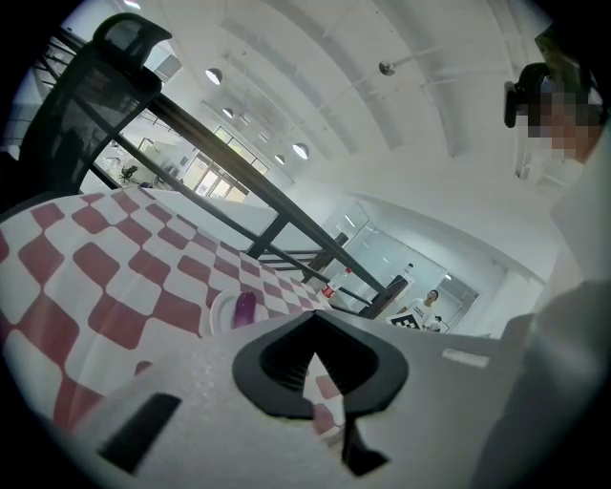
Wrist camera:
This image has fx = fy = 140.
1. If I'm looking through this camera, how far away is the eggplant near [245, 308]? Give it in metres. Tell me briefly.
In this image, the depth of the eggplant near [245, 308] is roughly 0.305 metres.
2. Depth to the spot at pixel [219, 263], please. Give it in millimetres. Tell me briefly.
The spot at pixel [219, 263] appears at a camera distance of 413 millimetres.
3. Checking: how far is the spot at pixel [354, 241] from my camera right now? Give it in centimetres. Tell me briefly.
In this image, the depth of the spot at pixel [354, 241] is roughly 461.4 centimetres.
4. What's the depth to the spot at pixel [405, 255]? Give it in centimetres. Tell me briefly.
The camera is separated from the spot at pixel [405, 255] by 360.2 centimetres.
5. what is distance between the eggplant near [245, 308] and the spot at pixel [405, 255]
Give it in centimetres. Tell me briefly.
The Euclidean distance from the eggplant near [245, 308] to the spot at pixel [405, 255] measures 434.0 centimetres.
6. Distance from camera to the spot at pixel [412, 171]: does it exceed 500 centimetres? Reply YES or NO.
NO.
